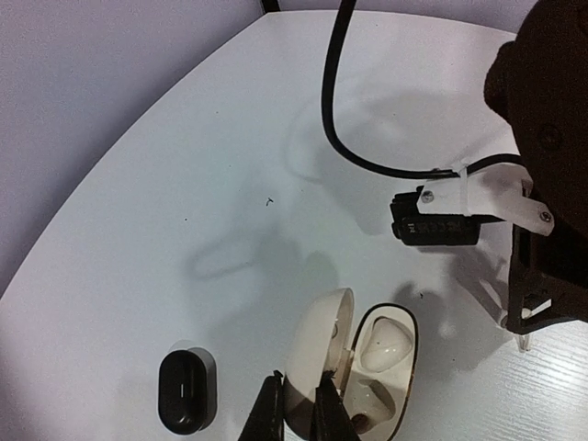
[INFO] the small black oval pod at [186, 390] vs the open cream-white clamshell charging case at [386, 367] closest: the open cream-white clamshell charging case
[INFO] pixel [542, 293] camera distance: 4.5 inches
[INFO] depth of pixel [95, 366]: 9.9 inches
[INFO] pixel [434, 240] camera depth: 6.4 inches
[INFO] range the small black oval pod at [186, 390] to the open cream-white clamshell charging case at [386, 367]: 6.5 inches
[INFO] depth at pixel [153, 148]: 16.7 inches
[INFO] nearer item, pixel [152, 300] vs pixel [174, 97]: pixel [152, 300]
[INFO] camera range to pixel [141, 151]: 16.9 inches
